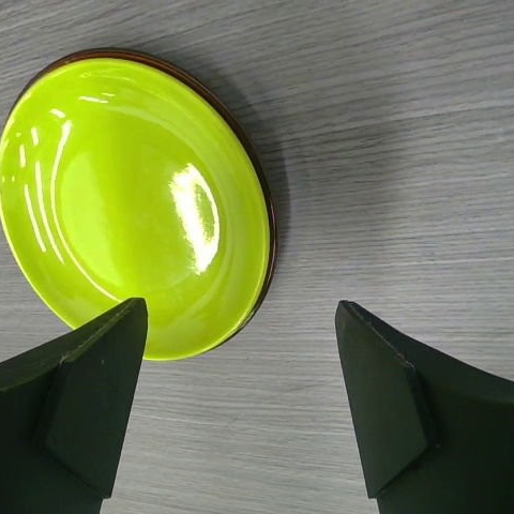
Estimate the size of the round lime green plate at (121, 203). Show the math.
Physical size: about 15.0 cm
Edges: (50, 66), (217, 345)
Size in the image = sqrt((217 - 50)^2 + (345 - 66)^2) = 325 px
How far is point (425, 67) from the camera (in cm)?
16.3
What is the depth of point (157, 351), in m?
0.23
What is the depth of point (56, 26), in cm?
20.4
